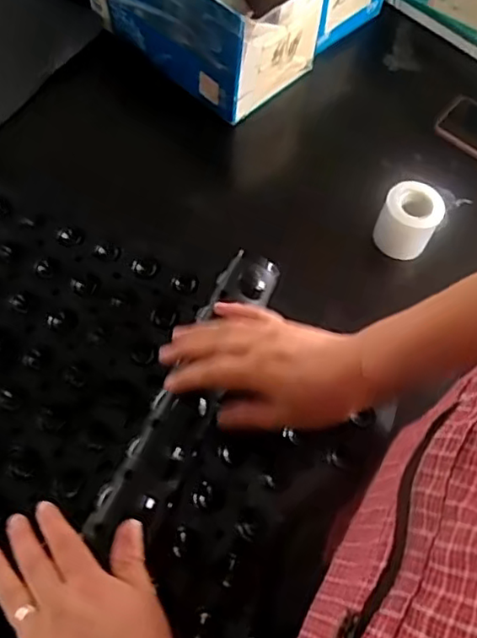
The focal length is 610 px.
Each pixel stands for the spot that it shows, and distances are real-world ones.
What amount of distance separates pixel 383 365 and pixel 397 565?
19.9 cm

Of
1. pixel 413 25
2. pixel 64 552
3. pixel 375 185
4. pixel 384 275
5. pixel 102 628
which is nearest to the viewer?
pixel 102 628

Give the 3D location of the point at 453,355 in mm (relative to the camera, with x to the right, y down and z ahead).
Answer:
(156, 26, 439)

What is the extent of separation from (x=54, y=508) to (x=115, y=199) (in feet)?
1.20

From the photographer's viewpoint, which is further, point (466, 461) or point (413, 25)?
point (413, 25)

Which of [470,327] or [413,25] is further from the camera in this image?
[413,25]

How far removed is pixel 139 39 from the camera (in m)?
0.77

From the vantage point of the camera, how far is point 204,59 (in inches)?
28.03

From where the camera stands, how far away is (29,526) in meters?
0.48

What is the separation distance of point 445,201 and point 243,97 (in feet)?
0.90

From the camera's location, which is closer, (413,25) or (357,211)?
(357,211)

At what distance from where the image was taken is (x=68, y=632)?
41.9cm

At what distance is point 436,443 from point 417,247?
429 millimetres

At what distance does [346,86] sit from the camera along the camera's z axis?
81.5 cm

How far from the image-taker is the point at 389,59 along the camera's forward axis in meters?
0.82

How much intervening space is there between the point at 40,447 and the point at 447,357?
1.124 ft

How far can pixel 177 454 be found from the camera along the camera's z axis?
50.3cm

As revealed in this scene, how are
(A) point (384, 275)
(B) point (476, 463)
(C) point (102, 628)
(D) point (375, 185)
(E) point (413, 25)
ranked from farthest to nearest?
(E) point (413, 25) > (D) point (375, 185) > (A) point (384, 275) > (C) point (102, 628) > (B) point (476, 463)

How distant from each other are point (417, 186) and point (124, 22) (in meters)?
0.44

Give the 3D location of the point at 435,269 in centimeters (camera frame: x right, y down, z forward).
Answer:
(21.9, -5.5, 66.8)

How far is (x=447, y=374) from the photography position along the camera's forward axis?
443 mm

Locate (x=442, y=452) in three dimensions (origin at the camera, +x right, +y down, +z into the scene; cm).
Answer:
(9.0, 5.8, 27.2)

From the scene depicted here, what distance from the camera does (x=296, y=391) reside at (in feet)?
1.52
